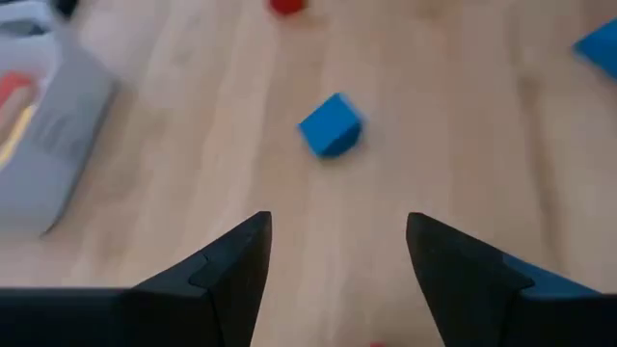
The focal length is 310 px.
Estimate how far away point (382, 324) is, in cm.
17.6
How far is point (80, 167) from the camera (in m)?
0.28
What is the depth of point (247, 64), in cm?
28.5
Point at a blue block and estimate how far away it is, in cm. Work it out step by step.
Pixel: (331, 128)
Opposite edges: (310, 146), (355, 111)
Size in the image = √((355 − 310)² + (146 − 111)²) = 57 px
Actual size ≈ 3.8 cm
Distance = focal length × actual size ÷ size in the image = 310 × 3.8 ÷ 57 = 20.7 cm
